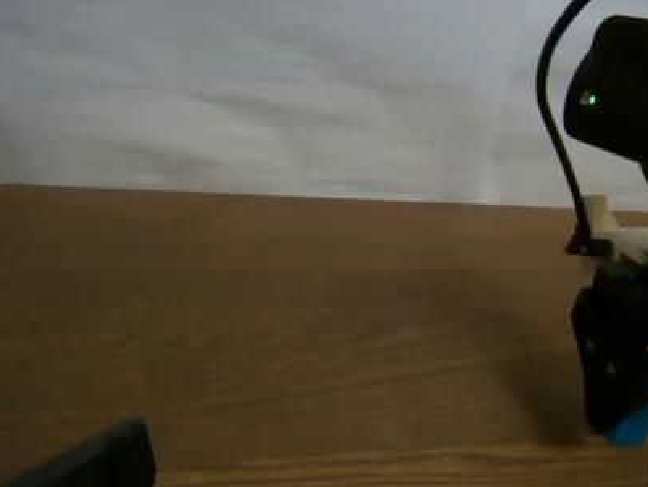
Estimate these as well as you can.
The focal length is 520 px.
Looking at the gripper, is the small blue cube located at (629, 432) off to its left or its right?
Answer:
Right.
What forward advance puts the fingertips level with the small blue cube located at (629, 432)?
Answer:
195 mm.
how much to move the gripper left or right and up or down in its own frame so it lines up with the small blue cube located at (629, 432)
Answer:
Right: 140 mm; down: 178 mm.
